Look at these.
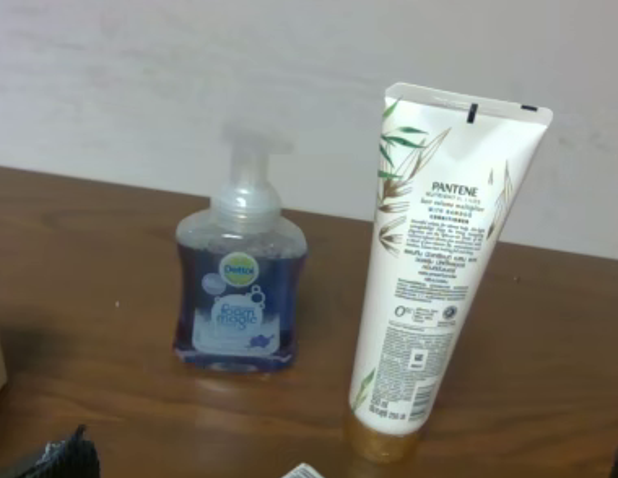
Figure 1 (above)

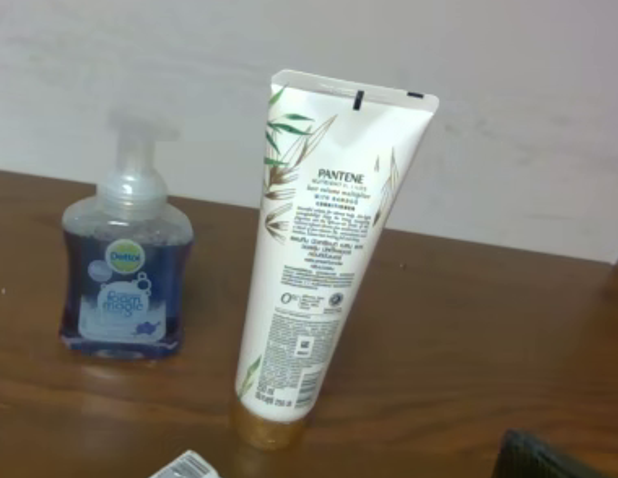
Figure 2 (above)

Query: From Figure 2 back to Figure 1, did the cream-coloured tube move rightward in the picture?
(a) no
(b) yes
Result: (b)
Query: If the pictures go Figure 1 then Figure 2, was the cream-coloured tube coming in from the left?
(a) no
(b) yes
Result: (a)
